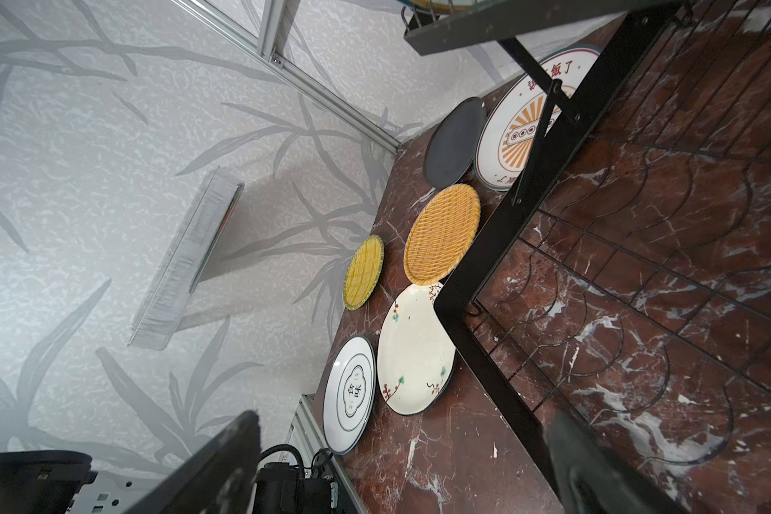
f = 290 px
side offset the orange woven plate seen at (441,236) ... 77 mm right.
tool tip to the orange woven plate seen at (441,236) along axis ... 409 mm.
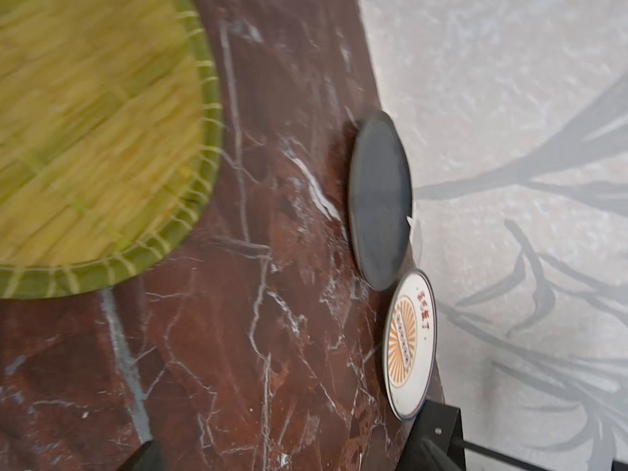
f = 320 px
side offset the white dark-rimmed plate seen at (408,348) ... 188 mm right.
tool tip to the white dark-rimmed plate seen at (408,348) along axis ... 325 mm.
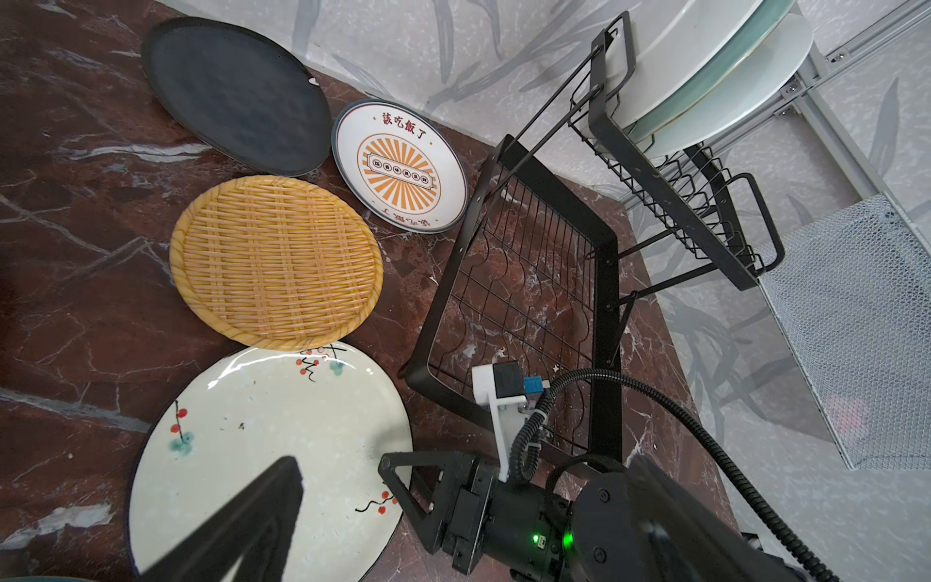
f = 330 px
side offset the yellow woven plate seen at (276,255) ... 179 mm left.
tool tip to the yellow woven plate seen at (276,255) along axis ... 241 mm.
